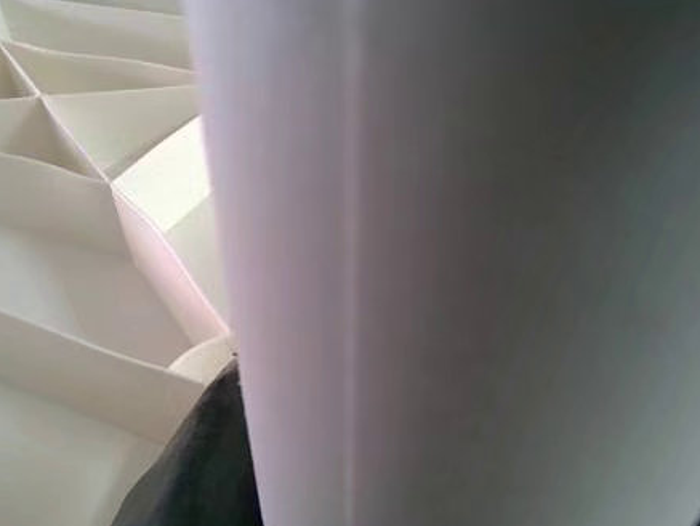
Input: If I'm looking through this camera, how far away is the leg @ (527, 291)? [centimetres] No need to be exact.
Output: 5
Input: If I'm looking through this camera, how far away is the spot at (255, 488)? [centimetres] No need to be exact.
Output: 6
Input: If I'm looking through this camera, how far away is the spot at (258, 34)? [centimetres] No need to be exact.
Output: 5
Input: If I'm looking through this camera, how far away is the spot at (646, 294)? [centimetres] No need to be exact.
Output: 5
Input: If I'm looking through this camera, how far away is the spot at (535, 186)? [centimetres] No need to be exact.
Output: 5
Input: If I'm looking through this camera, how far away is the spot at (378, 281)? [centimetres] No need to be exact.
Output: 5
